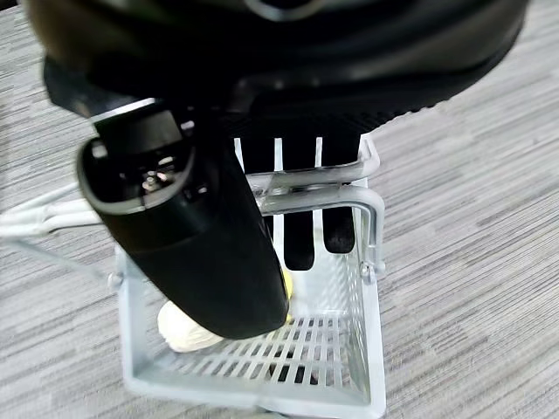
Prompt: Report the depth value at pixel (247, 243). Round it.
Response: 7 cm

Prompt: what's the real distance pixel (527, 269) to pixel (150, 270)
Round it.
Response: 85 cm

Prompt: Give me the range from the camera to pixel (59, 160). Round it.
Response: 93 cm

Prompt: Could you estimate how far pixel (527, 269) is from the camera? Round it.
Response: 63 cm

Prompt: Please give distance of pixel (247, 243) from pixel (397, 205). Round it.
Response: 75 cm

